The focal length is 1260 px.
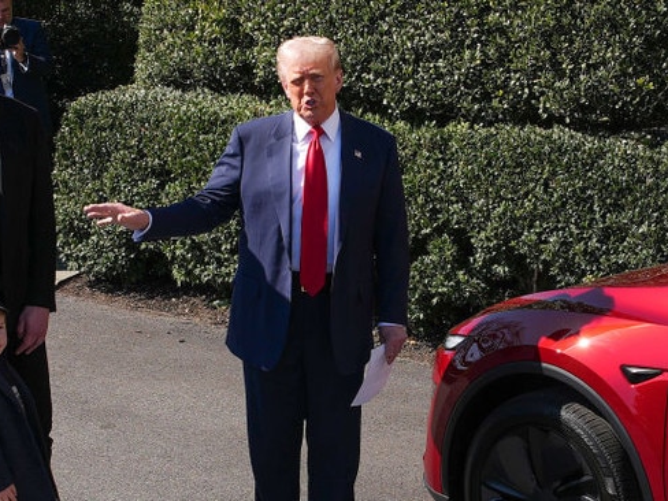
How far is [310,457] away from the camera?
448 centimetres

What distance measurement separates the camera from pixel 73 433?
6144mm

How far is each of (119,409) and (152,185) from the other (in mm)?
2207

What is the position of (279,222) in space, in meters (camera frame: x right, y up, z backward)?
(-0.18, 0.09, -4.25)

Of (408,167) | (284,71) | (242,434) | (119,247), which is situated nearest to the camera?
(284,71)

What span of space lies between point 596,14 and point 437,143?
1.13 m

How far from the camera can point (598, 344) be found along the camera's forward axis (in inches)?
166

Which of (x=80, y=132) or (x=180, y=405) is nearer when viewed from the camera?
(x=180, y=405)

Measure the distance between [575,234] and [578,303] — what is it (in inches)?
94.1

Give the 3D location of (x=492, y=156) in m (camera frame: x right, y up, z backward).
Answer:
(0.88, 0.52, -7.04)

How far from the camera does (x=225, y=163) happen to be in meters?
4.44

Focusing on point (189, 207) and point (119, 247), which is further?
point (119, 247)

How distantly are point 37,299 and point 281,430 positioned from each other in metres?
0.98

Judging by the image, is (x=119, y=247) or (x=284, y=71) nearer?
(x=284, y=71)

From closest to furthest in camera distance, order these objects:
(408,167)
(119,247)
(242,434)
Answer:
(242,434) < (408,167) < (119,247)

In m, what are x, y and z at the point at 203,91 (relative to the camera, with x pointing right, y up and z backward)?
(-0.89, 1.09, -8.59)

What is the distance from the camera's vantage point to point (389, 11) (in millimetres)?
7680

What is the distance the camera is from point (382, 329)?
4.39 metres

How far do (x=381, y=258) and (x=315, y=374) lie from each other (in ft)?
1.52

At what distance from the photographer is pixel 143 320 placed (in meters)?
8.20

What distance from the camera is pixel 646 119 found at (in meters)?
7.20

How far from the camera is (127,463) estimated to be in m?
5.75

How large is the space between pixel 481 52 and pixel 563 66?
0.50 metres
